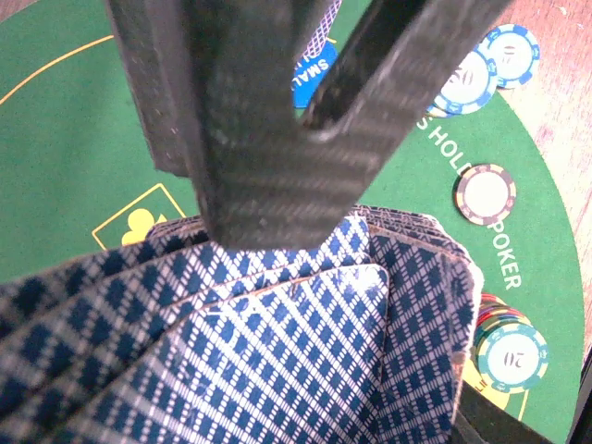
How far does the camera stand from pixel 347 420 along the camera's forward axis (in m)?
0.07

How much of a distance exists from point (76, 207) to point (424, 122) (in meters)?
0.23

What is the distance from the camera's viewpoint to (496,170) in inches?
9.20

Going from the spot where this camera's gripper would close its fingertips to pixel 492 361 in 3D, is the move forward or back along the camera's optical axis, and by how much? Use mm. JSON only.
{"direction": "forward", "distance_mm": 101}

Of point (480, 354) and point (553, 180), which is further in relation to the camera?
point (553, 180)

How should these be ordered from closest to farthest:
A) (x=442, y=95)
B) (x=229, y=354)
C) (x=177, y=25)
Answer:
(x=177, y=25)
(x=229, y=354)
(x=442, y=95)

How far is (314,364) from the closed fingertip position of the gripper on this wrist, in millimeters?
31

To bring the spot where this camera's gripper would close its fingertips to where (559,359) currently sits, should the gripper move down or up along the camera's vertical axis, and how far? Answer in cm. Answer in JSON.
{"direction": "down", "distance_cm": 5.8}

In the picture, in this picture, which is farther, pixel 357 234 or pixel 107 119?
pixel 107 119

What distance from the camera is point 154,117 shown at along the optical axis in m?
0.07

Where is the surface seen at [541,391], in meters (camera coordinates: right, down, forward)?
(0.168, 0.115, 0.248)

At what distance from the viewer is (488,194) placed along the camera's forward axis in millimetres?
235

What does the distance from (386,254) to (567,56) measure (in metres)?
0.26

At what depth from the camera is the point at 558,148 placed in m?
0.24

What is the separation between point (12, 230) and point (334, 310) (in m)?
0.25

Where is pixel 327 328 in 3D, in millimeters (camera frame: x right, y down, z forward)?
(5, 19, 65)

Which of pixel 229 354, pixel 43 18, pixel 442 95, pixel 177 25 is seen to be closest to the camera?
pixel 177 25

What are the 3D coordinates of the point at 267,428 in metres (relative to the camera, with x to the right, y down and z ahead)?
(-0.006, 0.036, 0.064)

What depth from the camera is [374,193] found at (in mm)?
237

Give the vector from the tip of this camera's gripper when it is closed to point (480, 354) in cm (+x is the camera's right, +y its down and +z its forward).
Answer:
(9.8, 3.6, 10.1)

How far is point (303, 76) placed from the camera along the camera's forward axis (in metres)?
0.23

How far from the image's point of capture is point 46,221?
9.09 inches

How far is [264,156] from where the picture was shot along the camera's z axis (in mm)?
36

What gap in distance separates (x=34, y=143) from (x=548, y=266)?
34.7 centimetres

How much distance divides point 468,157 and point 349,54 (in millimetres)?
222

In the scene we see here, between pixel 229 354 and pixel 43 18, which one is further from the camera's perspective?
pixel 43 18

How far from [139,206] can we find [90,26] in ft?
0.38
